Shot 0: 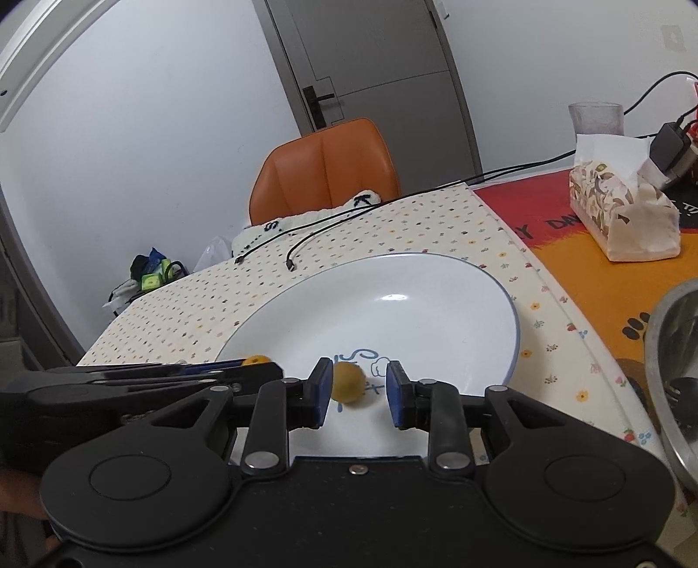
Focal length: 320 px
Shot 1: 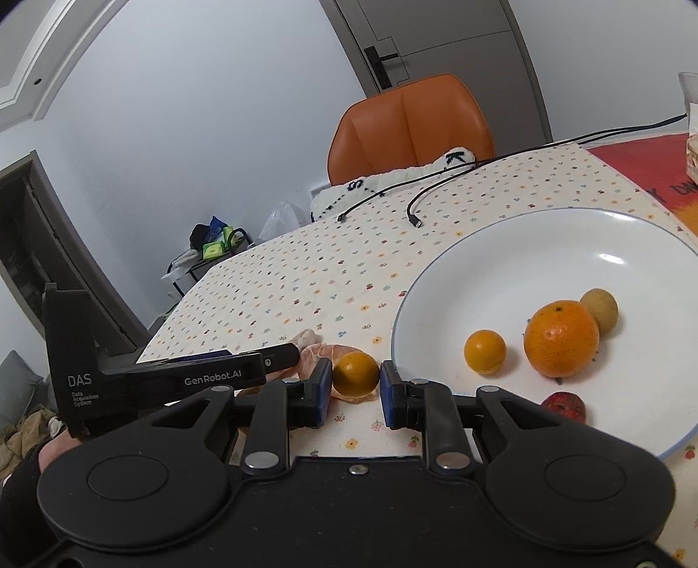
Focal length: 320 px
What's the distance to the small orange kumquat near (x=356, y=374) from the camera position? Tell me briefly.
About 13.0 cm.
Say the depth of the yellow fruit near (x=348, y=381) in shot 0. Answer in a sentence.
Its depth is about 18.2 cm.
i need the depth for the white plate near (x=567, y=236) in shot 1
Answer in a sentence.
The depth is 20.7 cm.
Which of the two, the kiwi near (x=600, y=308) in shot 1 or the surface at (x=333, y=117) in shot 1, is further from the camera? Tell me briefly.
Farther: the surface at (x=333, y=117) in shot 1
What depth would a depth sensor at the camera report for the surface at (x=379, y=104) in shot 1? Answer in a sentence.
It's 81.4 cm away.
